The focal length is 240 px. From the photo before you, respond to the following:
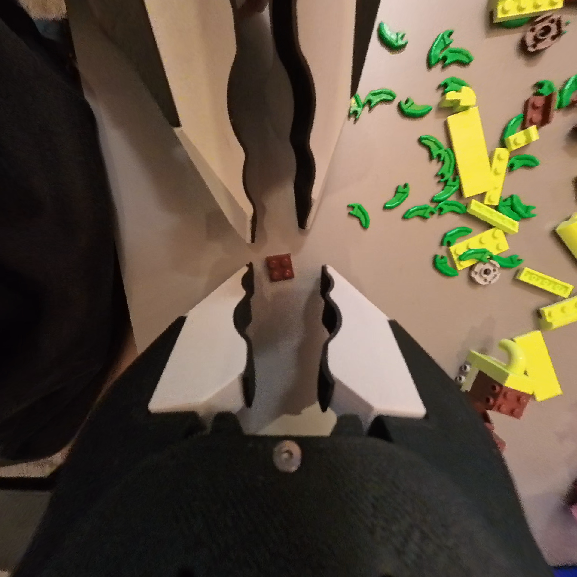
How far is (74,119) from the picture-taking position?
14.8 centimetres

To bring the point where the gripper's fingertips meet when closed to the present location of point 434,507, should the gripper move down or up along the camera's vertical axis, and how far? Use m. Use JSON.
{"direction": "down", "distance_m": 0.053}

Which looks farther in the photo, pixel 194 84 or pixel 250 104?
pixel 250 104

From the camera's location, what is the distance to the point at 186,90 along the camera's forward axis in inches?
3.19

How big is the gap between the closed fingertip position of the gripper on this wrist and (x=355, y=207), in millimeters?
56

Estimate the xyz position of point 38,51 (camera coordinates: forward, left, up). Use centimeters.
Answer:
(14.7, 15.2, 14.5)

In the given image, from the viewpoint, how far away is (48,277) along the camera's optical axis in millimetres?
139

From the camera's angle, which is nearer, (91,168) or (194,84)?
(194,84)

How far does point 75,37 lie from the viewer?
5.83 inches

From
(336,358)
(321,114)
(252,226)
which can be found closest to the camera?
(336,358)

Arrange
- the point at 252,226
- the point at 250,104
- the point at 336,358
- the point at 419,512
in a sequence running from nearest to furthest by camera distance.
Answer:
1. the point at 419,512
2. the point at 336,358
3. the point at 252,226
4. the point at 250,104

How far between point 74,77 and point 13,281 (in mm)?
138

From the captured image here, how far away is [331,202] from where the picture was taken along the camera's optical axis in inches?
6.15

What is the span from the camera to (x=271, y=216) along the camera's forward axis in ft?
0.524

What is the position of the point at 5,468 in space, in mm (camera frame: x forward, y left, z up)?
(246, 288, -184)

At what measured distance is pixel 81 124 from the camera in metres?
0.150

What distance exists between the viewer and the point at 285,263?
0.521ft

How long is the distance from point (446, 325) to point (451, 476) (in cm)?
13.6

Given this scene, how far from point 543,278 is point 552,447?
124 millimetres

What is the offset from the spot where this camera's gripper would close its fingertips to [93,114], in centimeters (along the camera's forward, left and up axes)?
(0.3, 12.5, 9.7)

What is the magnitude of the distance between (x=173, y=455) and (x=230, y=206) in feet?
0.321

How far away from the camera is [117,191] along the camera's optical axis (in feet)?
0.532

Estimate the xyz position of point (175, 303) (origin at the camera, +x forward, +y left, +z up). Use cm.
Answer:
(17.2, 8.0, -1.1)

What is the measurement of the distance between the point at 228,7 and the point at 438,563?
0.456 feet

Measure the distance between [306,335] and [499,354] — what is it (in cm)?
13.2

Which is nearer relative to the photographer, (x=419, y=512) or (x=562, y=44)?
(x=419, y=512)

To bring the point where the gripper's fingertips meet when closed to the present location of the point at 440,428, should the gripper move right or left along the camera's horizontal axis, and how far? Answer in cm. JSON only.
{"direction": "right", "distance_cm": 3.7}
